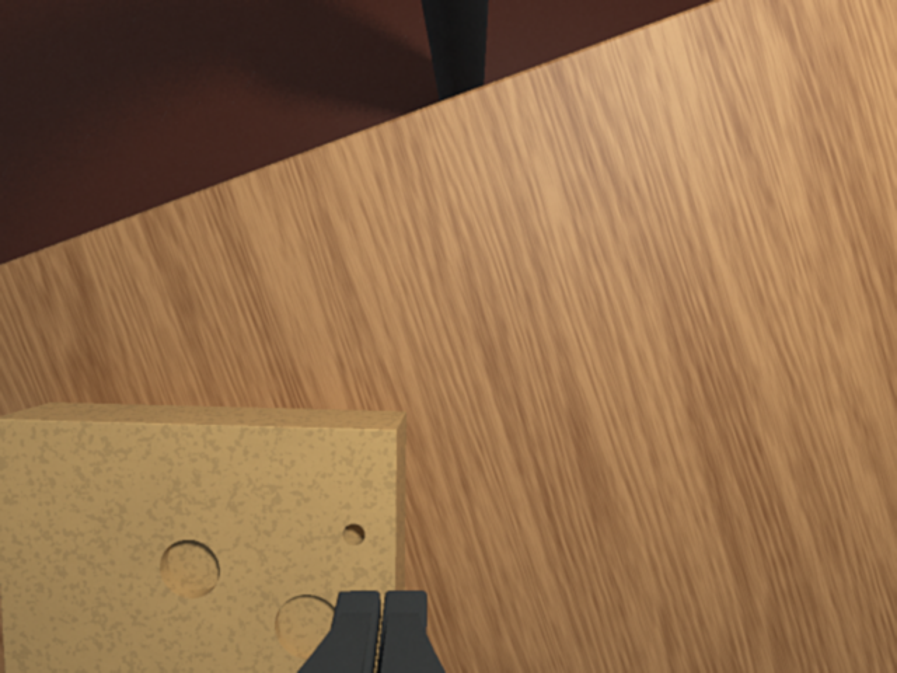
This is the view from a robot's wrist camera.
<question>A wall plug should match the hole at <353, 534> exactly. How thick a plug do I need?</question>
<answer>11 mm</answer>
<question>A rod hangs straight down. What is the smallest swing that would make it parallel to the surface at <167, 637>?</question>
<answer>90 degrees</answer>
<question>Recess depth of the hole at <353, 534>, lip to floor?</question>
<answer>11 mm</answer>
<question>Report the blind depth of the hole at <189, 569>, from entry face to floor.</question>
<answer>8 mm</answer>
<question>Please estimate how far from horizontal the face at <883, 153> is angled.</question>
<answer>0 degrees</answer>
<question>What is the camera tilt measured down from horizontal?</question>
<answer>84 degrees</answer>
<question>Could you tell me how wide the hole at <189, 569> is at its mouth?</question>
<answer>31 mm</answer>
